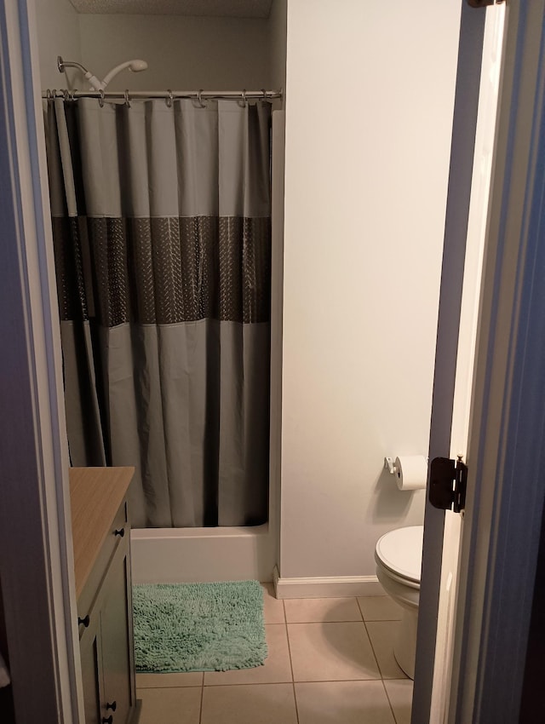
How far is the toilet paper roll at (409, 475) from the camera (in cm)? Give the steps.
Edges: (411, 455), (411, 491)
True size ≈ 14.2 cm
Size in pixels = 491 - 455 = 36 px
Focal length ≈ 630 px
Depth = focal length · true size / size in pixels = 630 · 14.2 / 36 = 248.5 cm
